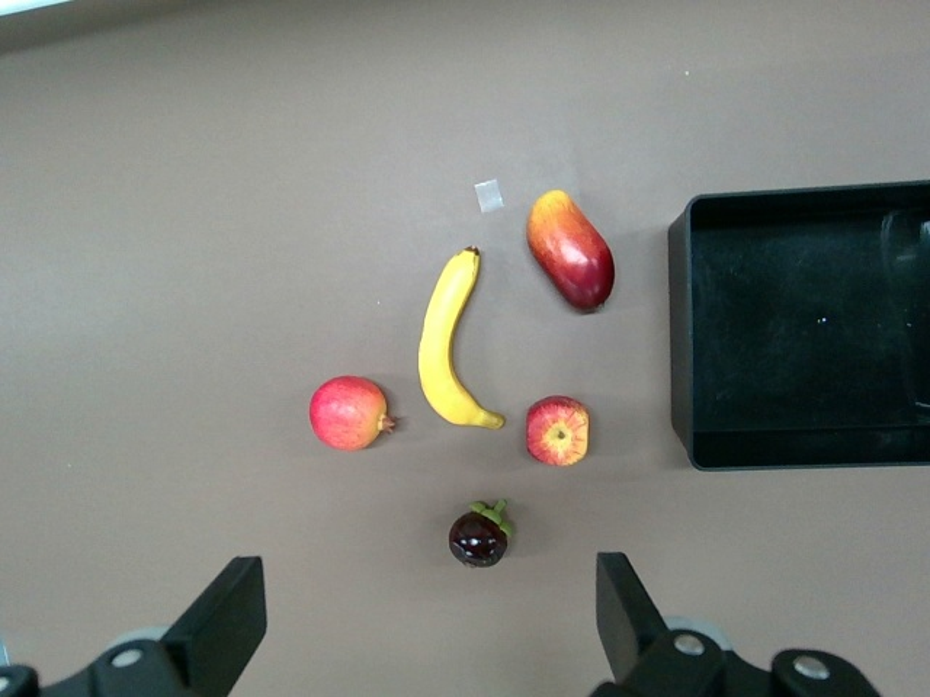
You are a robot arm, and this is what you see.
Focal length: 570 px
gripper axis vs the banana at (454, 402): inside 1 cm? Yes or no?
No
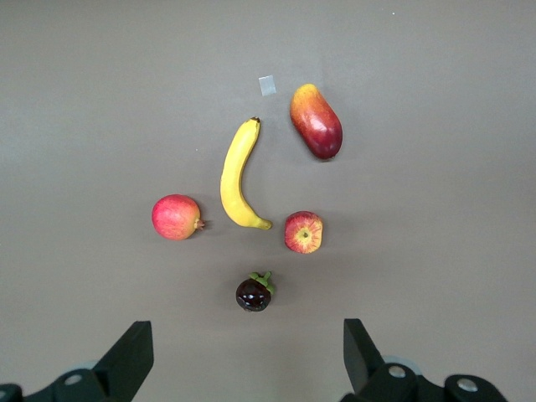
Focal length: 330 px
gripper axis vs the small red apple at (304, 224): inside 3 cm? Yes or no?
No
